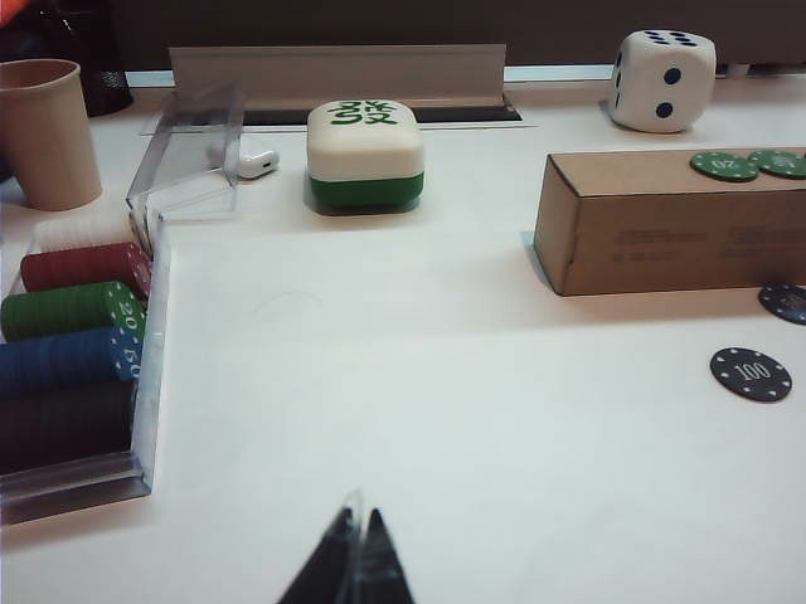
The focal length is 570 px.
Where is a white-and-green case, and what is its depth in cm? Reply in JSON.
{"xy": [367, 156], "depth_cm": 40.8}
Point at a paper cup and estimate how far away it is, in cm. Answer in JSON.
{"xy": [49, 132], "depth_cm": 40.4}
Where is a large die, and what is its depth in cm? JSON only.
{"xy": [664, 78], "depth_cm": 55.0}
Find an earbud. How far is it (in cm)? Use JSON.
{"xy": [258, 162], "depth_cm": 48.0}
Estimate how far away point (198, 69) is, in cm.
63.4
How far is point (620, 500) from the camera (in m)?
0.240
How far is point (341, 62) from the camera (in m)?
0.643
